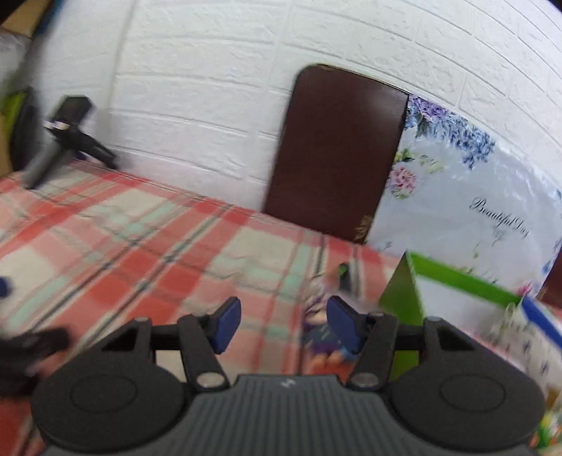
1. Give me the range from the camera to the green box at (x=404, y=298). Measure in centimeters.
Estimated at 20.3 cm.
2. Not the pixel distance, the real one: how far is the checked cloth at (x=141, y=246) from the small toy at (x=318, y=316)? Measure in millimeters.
Close to 196 mm.
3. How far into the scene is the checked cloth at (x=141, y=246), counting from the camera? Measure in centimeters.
Its depth is about 24.9 cm.
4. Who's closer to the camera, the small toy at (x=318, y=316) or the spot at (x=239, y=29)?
The small toy at (x=318, y=316) is closer.
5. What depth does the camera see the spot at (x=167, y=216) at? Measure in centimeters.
31.6 cm from the camera.
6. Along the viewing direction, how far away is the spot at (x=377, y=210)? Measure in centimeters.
38.3 cm from the camera.
